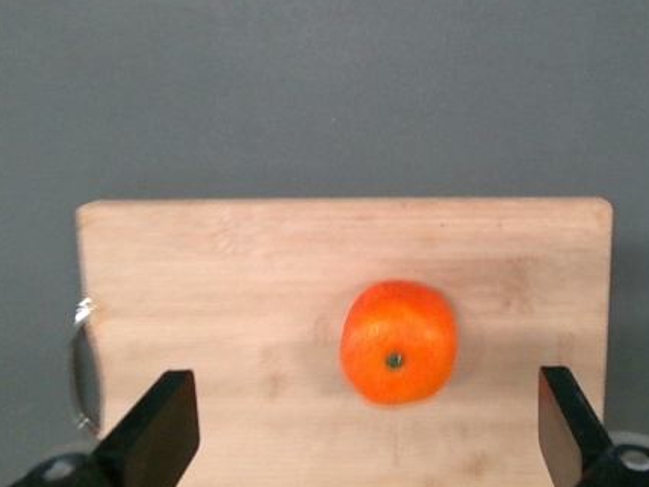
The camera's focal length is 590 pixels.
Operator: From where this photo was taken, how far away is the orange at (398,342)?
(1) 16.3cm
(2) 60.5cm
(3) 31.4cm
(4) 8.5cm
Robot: (3) 31.4cm
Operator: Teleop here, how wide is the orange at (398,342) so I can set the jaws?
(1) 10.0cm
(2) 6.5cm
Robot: (2) 6.5cm
